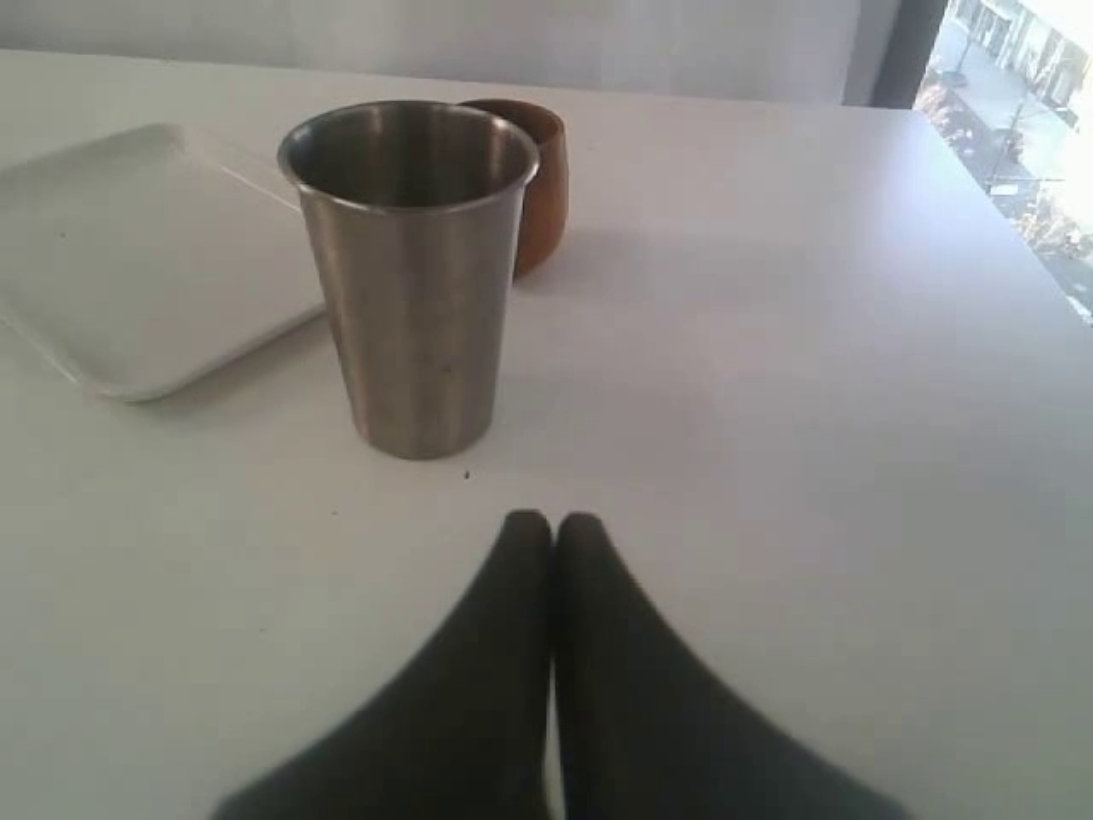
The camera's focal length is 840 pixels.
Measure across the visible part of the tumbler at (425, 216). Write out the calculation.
Real span ≈ 13.6 cm
Edges: (391, 100), (487, 427)
Span in pixels = √((487 - 391)² + (427 - 100)²) = 341 px
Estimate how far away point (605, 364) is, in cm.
40.6
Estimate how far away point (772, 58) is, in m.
0.707
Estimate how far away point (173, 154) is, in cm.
56.9
